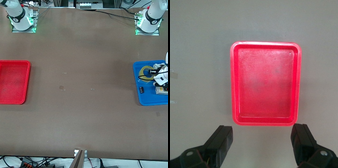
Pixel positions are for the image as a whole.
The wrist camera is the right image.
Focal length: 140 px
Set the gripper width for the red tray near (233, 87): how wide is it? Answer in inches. 10.4 inches
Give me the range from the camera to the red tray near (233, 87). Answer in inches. 20.6 inches
